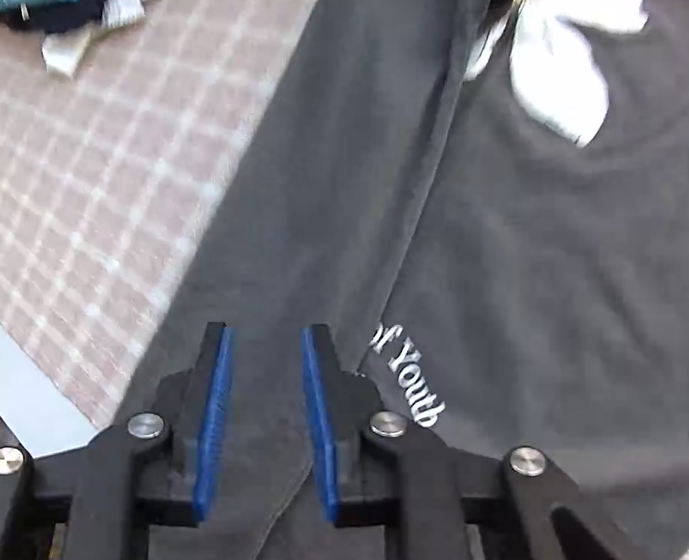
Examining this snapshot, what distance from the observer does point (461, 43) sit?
0.267 metres

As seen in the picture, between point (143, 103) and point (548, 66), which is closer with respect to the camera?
point (548, 66)

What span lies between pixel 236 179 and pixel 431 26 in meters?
0.175

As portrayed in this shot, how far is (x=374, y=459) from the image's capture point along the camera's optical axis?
79 millimetres

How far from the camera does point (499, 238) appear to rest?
0.264 m

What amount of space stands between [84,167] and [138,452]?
1.236 feet

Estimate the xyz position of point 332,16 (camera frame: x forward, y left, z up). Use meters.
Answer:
(0.300, 0.003, 0.191)

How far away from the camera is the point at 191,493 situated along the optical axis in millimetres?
70

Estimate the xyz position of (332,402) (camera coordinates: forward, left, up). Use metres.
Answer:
(0.092, 0.002, -0.025)

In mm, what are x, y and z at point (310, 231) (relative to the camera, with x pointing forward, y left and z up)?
(294, 21, 31)

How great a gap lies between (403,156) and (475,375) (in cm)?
13.8

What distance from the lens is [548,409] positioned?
0.243 m

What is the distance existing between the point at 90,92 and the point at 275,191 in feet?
0.793

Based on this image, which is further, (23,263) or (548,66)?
(23,263)

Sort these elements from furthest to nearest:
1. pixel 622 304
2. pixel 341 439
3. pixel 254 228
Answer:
pixel 254 228 → pixel 622 304 → pixel 341 439

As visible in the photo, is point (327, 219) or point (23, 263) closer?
point (327, 219)

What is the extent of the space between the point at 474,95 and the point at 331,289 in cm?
15.4

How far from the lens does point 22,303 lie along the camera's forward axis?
1.214ft

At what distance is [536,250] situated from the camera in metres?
0.257

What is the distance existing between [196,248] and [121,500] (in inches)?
10.98

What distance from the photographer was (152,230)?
0.336 m

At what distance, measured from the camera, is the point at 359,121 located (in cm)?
28.4

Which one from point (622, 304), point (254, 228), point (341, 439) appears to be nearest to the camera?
point (341, 439)
